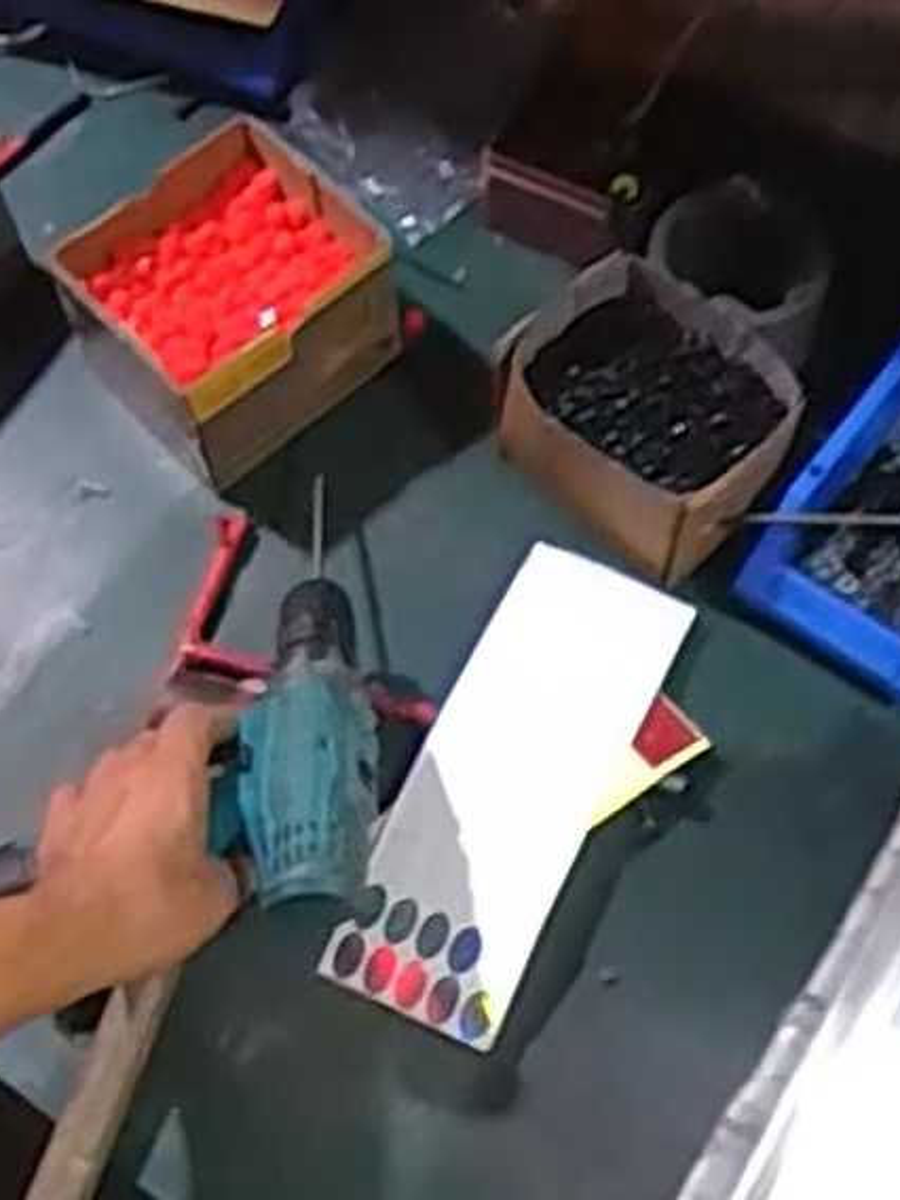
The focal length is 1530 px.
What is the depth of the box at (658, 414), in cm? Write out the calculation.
Endpoints: (525, 321), (751, 506)
True span ≈ 15.7 cm
Span in the image = √((751 − 525)² + (506 − 321)²) = 292 px
Distance from the camera = focal length × true span / span in the image = 1530 × 15.7 / 292 = 82.3 cm
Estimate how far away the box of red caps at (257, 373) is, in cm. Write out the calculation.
Endpoints: (110, 390), (355, 199)
True span ≈ 17.9 cm
Span in the image = √((355 − 110)² + (390 − 199)²) = 311 px
Distance from the camera = focal length × true span / span in the image = 1530 × 17.9 / 311 = 88.1 cm
